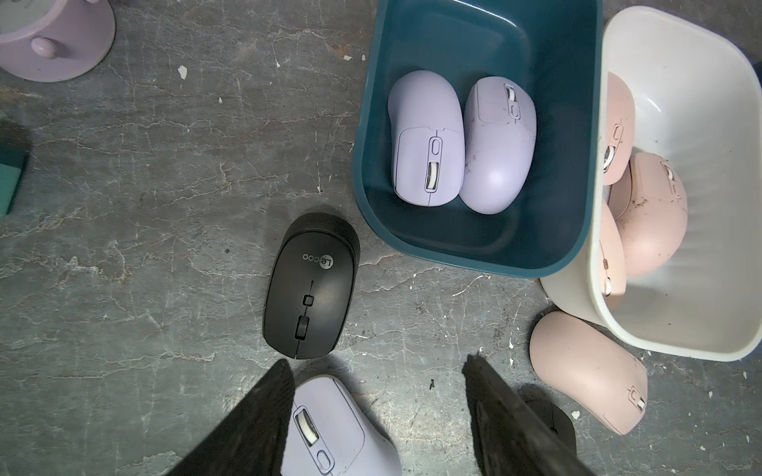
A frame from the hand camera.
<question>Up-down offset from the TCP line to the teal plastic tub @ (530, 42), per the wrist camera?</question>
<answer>I'd say 4.8 inches up.</answer>
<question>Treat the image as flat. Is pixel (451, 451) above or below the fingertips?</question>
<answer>In the image, pixel (451, 451) is below the fingertips.</answer>
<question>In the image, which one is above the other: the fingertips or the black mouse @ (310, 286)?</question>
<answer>In the image, the black mouse @ (310, 286) is above the fingertips.</answer>
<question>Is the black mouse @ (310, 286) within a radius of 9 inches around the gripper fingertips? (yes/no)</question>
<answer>yes</answer>
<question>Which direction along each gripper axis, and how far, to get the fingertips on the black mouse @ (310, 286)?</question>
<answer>The gripper should go 1.9 inches left, 1.1 inches down and 3.3 inches forward.</answer>
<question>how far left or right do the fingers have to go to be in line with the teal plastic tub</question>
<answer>From here, 5.7 inches right.</answer>
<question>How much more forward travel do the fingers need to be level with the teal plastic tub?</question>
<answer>9.5 inches ahead.</answer>
